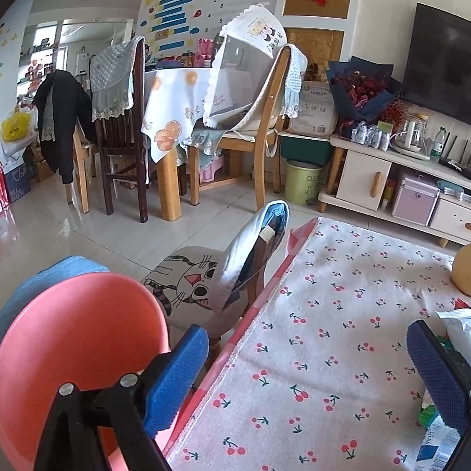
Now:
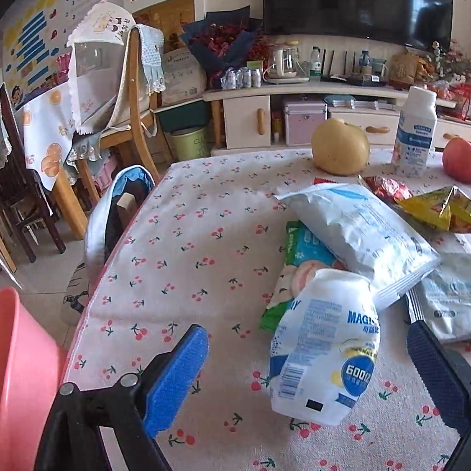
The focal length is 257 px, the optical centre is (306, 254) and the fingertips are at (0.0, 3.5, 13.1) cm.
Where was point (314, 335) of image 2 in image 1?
[455, 436]
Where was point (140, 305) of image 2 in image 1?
[302, 368]
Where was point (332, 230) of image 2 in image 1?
out of view
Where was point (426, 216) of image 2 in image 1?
out of view
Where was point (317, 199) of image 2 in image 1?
[468, 328]
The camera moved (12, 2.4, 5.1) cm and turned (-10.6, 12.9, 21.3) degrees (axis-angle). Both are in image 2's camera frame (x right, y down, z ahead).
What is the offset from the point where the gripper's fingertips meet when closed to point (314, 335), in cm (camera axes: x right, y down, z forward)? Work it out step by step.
Match in image 1: (455, 436)
Lens distortion: too large to triangulate
Estimated depth ≈ 13.8 cm
Right of the camera ≈ 0.4 cm
Down from the camera ≈ 4.5 cm
Offset = (right, down, depth) - fingertips = (0.4, 4.5, 13.8) - (0.0, 3.5, 13.1) = (0.4, 1.0, 0.7) cm
Would the fingertips close on that exact spot? maybe
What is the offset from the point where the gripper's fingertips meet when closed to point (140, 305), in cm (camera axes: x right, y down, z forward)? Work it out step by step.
Match in image 1: (302, 368)
Lens distortion: too large to triangulate
Estimated depth ≈ 18.4 cm
Right of the camera ≈ -14.3 cm
Down from the camera ≈ 4.4 cm
Offset = (right, down, depth) - fingertips = (-14.3, 4.4, 18.4) - (0.0, 3.5, 13.1) = (-14.3, 0.9, 5.3) cm
Would the fingertips close on that exact spot? no
